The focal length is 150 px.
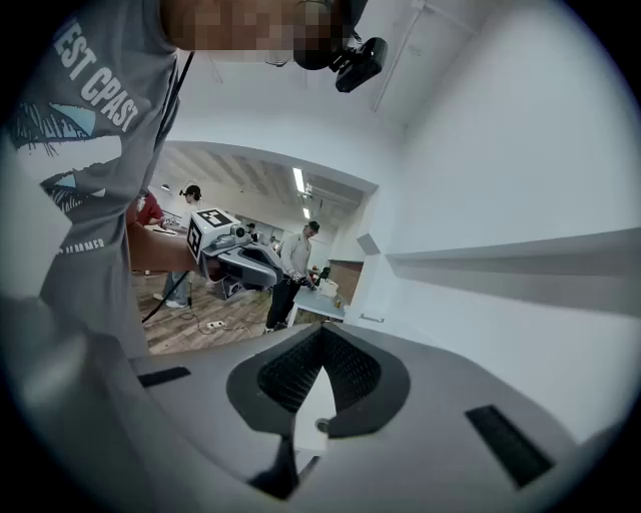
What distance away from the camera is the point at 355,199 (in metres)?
3.271

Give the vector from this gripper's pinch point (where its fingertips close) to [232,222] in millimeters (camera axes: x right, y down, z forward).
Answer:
(-165, -113, 154)

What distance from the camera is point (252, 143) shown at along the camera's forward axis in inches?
47.96

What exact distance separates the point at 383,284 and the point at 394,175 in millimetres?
1036

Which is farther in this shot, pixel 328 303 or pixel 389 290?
pixel 328 303

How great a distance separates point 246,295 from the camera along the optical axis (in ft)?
10.042

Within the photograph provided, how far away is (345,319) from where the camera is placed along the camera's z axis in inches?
61.55

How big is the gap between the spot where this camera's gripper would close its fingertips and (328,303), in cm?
192.9

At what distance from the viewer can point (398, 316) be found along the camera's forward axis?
0.995 m

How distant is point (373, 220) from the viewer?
1.216 metres

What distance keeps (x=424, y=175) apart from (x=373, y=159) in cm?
61.4

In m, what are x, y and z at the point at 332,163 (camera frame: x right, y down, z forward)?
(0.086, -0.833, 1.263)

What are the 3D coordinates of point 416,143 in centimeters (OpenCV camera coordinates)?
(81.8, -97.0, 101.7)

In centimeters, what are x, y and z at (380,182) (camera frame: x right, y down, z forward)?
(53.8, -67.2, 128.8)

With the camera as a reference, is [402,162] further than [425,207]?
Yes

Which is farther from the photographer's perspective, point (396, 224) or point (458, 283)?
point (396, 224)

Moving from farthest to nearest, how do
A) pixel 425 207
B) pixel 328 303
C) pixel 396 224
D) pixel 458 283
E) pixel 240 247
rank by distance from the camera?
pixel 328 303 → pixel 396 224 → pixel 425 207 → pixel 458 283 → pixel 240 247

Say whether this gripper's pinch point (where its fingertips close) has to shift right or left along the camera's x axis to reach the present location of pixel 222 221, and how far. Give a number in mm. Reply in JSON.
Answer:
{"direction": "left", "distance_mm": 180}

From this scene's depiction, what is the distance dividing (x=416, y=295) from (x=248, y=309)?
2623mm

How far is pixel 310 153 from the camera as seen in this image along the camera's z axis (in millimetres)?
1251

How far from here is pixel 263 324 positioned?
2184mm

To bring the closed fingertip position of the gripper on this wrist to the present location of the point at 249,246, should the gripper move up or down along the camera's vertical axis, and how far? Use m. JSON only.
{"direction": "up", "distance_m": 0.067}

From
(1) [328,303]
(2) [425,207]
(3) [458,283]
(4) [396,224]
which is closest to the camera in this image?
(3) [458,283]

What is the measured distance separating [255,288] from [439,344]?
849mm

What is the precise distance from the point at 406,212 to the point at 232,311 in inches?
105.95

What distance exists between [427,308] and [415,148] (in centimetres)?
127.1

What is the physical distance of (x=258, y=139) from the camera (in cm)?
122.0
